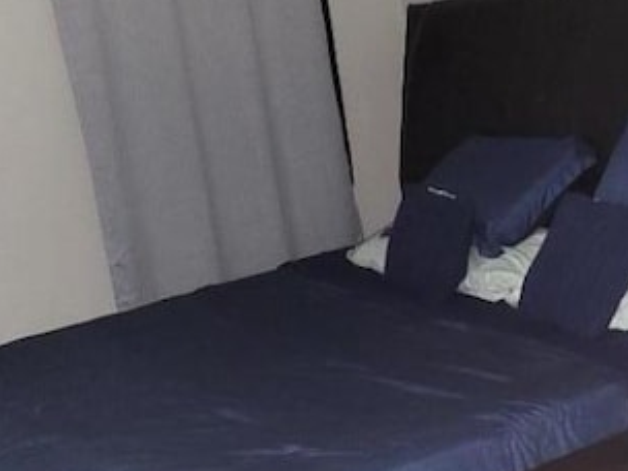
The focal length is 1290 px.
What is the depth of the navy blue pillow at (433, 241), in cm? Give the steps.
Opposite edges: (423, 183), (423, 297)
Real span ≈ 31.8 cm
Span in pixels = 297 - 183 = 114 px
Depth = focal length · real span / span in pixels = 1290 · 31.8 / 114 = 359.8 cm
